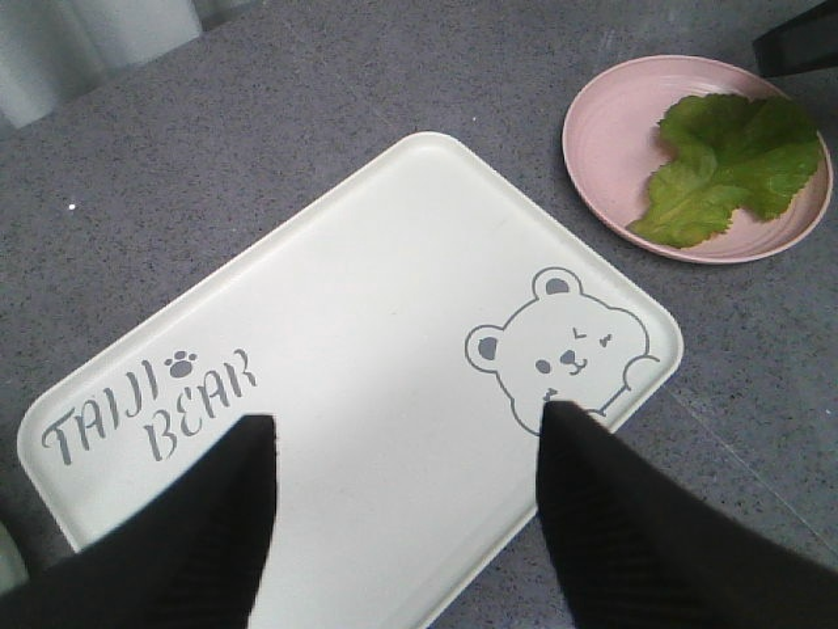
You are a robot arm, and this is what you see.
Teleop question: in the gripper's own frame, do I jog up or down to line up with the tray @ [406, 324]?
down
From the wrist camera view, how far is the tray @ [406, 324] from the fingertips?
32.3 cm
